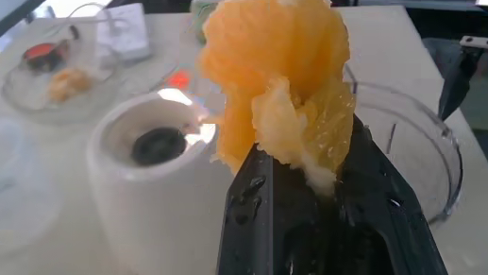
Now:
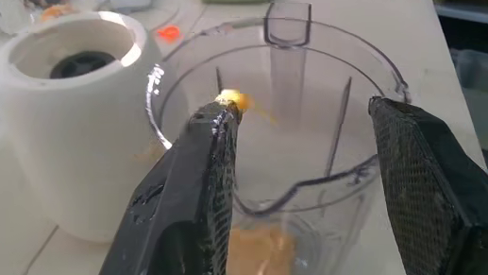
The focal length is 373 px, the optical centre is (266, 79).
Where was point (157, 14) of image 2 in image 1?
[160, 62]
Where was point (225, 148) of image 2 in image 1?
on the gripper
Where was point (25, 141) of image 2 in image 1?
[131, 221]
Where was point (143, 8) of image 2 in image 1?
[144, 57]
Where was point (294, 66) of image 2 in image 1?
hidden
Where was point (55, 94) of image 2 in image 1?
[157, 179]
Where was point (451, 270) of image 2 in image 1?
on the gripper
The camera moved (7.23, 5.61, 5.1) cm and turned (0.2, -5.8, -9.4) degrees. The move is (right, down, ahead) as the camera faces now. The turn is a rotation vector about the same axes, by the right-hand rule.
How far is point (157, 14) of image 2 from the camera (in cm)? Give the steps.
In image 1: (160, 62)
Lens distortion: small
With the camera's turn undone = (160, 62) rotated by (-0.2, 5.8, 9.4) degrees = (204, 50)
Shift in x = 204 - 157 = 47 px
Pixels from centre = 204 - 266 = -62 px
Depth = (focal length × move right - pixels from centre × move ahead) / shift = (373 × 7.23 - (-62) × 5.1) / 47 = (2696.79 - (-316.2)) / 47 = 3012.99 / 47 = 64.1 cm
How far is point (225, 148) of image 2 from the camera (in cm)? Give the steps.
In image 1: it moves with the camera, so can't triangulate
Estimated depth ≈ 7.8 cm
